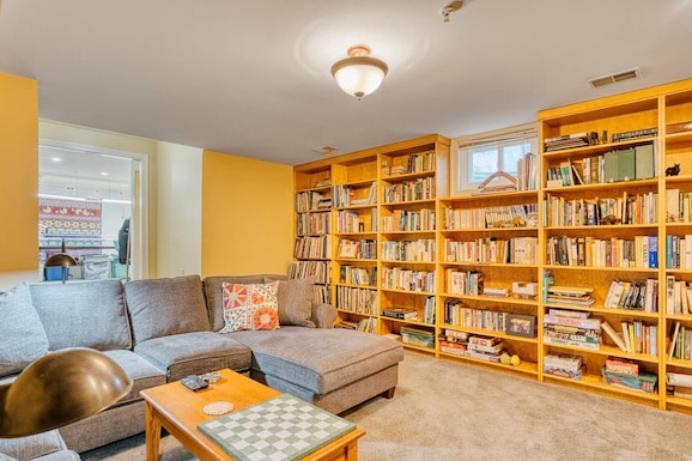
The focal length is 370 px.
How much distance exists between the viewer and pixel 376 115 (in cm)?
316

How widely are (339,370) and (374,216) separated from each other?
2328 mm

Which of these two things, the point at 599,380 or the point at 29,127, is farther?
the point at 599,380

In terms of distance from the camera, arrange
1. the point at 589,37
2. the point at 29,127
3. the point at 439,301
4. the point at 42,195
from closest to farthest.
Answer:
the point at 589,37 → the point at 29,127 → the point at 439,301 → the point at 42,195

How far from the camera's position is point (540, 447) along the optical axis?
211cm

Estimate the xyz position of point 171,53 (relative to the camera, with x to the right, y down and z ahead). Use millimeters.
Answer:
(-993, -1007, 2108)

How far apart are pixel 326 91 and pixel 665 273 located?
272 centimetres

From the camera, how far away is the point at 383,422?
2401mm

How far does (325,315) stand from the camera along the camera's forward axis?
339 centimetres

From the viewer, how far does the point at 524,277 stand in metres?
3.51

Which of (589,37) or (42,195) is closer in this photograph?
(589,37)

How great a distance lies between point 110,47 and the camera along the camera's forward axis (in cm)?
204

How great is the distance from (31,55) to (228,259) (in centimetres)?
264

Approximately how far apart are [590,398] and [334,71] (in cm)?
298

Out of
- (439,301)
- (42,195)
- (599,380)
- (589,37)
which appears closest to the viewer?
(589,37)

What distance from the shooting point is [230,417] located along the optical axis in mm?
1554

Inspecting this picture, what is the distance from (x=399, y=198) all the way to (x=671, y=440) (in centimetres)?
287

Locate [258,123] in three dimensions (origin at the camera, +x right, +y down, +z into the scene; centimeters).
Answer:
(-79, -95, 332)

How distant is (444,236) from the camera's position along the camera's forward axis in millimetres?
3889

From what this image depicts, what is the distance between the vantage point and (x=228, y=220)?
4.36 m

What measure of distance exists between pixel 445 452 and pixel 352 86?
2.13 metres

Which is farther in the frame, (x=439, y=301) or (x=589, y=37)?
(x=439, y=301)

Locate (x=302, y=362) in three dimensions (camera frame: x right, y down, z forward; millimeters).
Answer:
(-284, 851, 2355)
